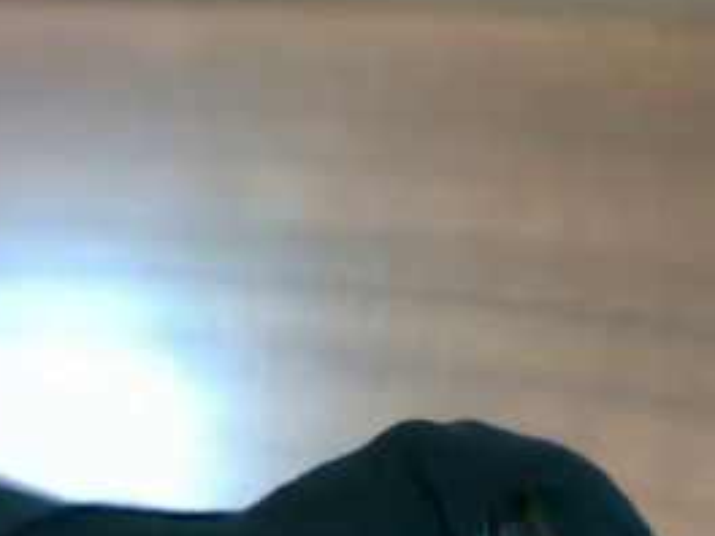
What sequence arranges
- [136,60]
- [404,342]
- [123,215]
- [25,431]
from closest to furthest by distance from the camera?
1. [404,342]
2. [25,431]
3. [123,215]
4. [136,60]

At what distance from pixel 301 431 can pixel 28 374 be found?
0.19 metres

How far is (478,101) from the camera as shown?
60.9 cm

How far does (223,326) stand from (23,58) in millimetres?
309

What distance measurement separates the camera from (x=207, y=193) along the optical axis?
635 mm

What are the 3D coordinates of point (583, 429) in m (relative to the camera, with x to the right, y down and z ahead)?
(0.132, 0.093, 0.507)

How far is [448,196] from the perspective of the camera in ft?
1.93

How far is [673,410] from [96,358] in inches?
14.48

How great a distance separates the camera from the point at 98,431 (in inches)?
23.06

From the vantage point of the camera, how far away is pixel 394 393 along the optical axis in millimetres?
545

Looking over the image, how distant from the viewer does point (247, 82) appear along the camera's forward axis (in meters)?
0.67

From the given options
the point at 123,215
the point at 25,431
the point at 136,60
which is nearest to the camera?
the point at 25,431

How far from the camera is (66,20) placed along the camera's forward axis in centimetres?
73.7

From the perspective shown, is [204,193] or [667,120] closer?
[667,120]

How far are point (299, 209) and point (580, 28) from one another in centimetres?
24.0

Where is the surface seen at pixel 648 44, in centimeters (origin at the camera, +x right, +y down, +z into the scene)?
(20.6, -15.8, 59.2)

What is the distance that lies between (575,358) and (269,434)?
0.19 meters

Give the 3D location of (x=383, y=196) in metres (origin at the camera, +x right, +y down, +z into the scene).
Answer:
(0.019, -0.050, 0.599)

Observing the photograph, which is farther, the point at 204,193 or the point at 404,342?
the point at 204,193

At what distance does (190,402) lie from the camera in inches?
22.74

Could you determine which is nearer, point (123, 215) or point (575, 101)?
point (575, 101)

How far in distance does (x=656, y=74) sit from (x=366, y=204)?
220mm

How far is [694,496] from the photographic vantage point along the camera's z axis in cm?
47.8
